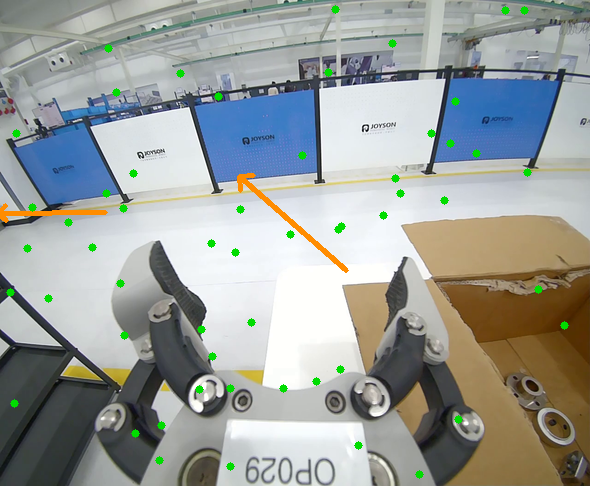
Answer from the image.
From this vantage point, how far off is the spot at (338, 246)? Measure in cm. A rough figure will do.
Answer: Maybe 179 cm.
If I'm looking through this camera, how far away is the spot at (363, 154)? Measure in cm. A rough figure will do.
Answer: Depth: 273 cm.
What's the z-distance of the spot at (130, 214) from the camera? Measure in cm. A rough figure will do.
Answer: It's about 278 cm away.
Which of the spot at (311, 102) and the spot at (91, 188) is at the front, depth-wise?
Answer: The spot at (311, 102) sits closer.
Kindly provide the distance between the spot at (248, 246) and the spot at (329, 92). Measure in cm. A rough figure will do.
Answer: roughly 194 cm
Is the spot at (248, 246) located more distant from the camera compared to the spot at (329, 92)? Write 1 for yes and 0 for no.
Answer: 0
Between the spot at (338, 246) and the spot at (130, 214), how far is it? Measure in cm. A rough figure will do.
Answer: The distance is about 266 cm.
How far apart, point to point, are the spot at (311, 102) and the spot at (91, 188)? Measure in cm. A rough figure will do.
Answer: I'd say 331 cm.
